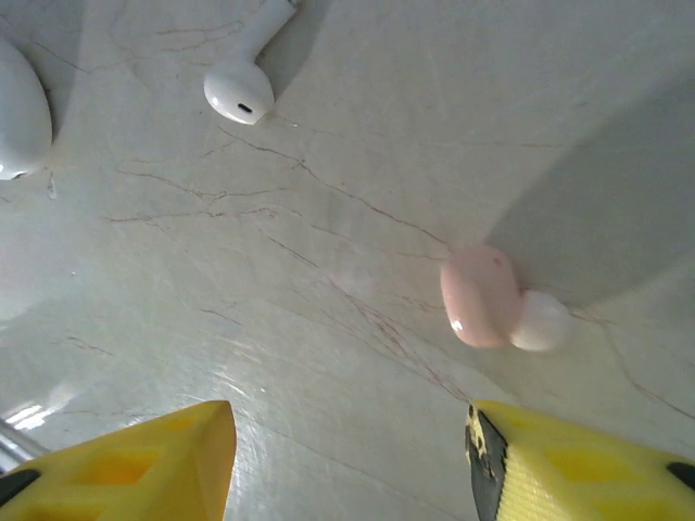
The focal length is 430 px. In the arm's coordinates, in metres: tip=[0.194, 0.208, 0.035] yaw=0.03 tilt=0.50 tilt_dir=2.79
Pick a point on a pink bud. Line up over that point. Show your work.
Pink bud: at (480, 296)
Spot straight below the gripper: (391, 369)
Error right in the image ≈ 0.023 m
Error up in the image ≈ 0.025 m
Image right, in the arm's axes = (cos(yaw), sin(yaw)) = (cos(0.03), sin(0.03)) = (1.000, 0.030)
Image up, in the arm's axes = (-sin(yaw), cos(yaw)) = (-0.030, 1.000)
Move = error right · image right + error up · image up = 0.023 · (1.000, 0.030) + 0.025 · (-0.030, 1.000) = (0.022, 0.026) m
Goal = tip + move = (0.194, 0.208) + (0.022, 0.026) = (0.216, 0.234) m
Length of the move = √(0.022² + 0.026²) = 0.034 m
Already lined up (within 0.02 m)? 0.034 ≥ 0.02, so no
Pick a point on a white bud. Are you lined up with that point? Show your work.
White bud: at (241, 86)
Spot straight below the gripper: (391, 369)
Error right in the image ≈ -0.034 m
Error up in the image ≈ 0.072 m
Image right, in the arm's axes = (cos(yaw), sin(yaw)) = (cos(0.03), sin(0.03)) = (1.000, 0.030)
Image up, in the arm's axes = (-sin(yaw), cos(yaw)) = (-0.030, 1.000)
Move = error right · image right + error up · image up = -0.034 · (1.000, 0.030) + 0.072 · (-0.030, 1.000) = (-0.036, 0.071) m
Goal = tip + move = (0.194, 0.208) + (-0.036, 0.071) = (0.158, 0.279) m
Length of the move = √((-0.036)² + 0.071²) = 0.080 m
Lined up (within 0.02 m)? 0.080 ≥ 0.02, so no
